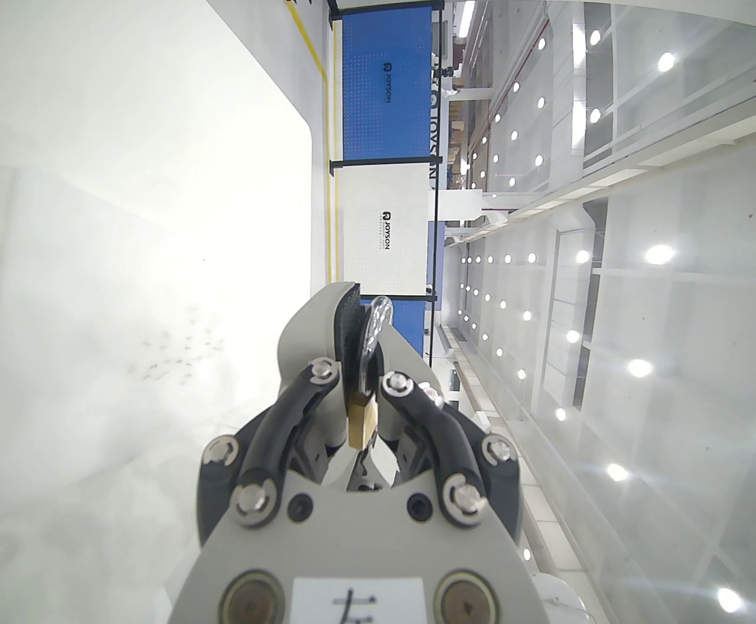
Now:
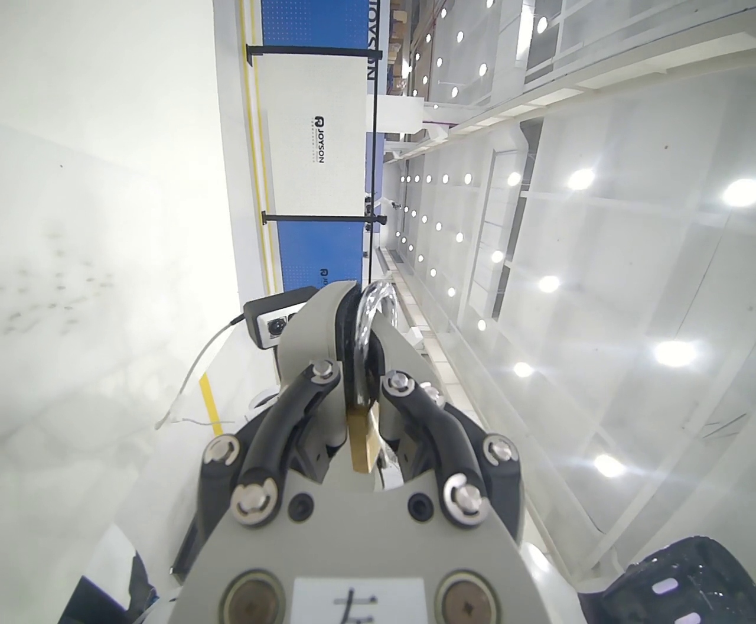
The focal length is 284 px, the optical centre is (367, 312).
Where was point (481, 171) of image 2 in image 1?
[545, 250]
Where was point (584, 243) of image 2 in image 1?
[674, 321]
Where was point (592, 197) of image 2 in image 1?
[676, 272]
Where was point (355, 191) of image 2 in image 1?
[418, 273]
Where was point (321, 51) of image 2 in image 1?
[390, 161]
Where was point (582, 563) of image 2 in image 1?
out of view
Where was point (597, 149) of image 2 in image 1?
[671, 223]
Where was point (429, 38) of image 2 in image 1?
[484, 139]
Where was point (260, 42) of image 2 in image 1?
[340, 158]
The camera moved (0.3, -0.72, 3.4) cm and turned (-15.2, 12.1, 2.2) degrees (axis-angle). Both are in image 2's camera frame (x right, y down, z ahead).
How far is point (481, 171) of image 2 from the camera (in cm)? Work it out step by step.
Same point in image 1: (545, 250)
Lens distortion: small
Corrected for the turn = (545, 250) rotated by (15.2, -12.1, -2.2) degrees = (479, 170)
Disparity in x = 479 − 481 = -2 px, too small to triangulate
Depth by eye ≈ 786.3 cm
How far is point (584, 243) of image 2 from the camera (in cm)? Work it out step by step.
Same point in image 1: (674, 321)
Lens distortion: too large to triangulate
Depth by eye ≈ 551.4 cm
